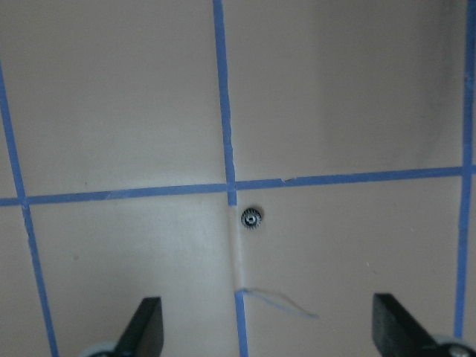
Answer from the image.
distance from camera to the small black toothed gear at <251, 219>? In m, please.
0.378 m
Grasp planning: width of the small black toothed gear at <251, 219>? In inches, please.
0.9 in
